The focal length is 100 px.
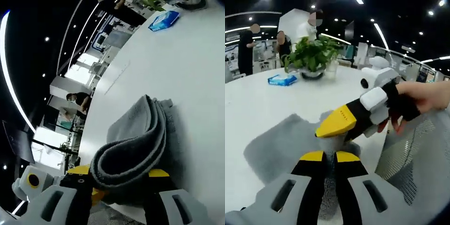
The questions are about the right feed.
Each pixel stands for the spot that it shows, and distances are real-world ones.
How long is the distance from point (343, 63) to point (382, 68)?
1937 millimetres

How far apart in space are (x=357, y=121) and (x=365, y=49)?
5848 mm

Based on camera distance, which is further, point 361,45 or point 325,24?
point 361,45

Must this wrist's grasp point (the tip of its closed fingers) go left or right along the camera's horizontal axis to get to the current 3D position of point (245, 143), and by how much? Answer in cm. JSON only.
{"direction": "left", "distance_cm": 20.2}

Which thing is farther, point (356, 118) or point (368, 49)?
point (368, 49)

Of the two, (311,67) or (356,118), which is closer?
(356,118)

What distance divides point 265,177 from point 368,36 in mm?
5705

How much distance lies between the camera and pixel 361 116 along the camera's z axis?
0.118 meters

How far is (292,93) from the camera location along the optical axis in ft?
1.353

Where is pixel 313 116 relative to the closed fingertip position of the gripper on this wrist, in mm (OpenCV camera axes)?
(-58, -35, 177)

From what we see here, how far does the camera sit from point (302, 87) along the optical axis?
0.483 meters

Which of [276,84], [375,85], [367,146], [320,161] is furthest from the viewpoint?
[276,84]

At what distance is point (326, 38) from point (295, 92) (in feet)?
1.361

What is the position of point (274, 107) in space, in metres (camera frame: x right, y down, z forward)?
(-0.222, -0.016, 0.299)

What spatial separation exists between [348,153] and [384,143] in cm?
18.7

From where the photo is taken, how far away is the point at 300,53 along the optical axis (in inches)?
19.32

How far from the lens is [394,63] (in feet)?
14.806

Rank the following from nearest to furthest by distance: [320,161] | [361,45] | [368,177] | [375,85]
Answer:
1. [368,177]
2. [320,161]
3. [375,85]
4. [361,45]

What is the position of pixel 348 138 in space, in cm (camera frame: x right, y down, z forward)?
(1.6, 3.7, 13.8)

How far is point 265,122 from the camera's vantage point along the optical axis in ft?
0.763

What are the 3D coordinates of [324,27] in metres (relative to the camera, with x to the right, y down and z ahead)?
(-0.541, -4.267, 3.572)

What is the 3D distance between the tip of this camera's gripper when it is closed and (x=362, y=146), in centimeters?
13.5

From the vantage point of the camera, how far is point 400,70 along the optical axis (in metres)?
4.432

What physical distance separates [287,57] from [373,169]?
0.700m

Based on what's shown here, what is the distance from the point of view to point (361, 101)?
0.399 ft

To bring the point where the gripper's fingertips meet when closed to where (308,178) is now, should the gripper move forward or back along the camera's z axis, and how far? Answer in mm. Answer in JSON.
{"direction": "back", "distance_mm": 66}

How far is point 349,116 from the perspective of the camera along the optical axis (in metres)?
0.116
